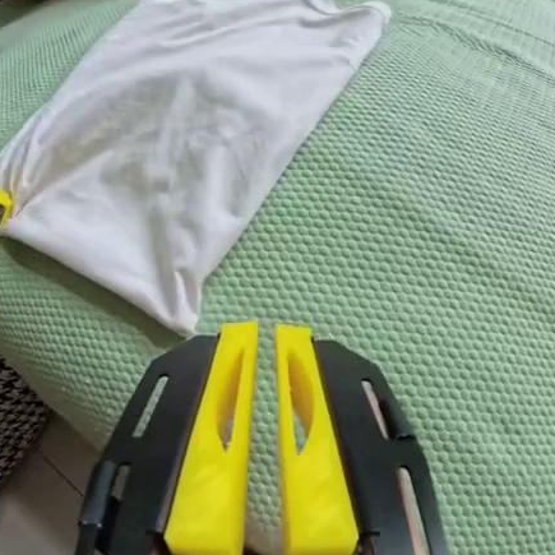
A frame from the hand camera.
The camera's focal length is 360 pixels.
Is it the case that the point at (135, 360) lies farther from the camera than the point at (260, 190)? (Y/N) N
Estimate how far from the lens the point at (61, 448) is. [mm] 629 millimeters
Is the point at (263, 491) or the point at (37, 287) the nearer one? the point at (263, 491)
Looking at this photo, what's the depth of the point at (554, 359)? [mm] 199 millimeters
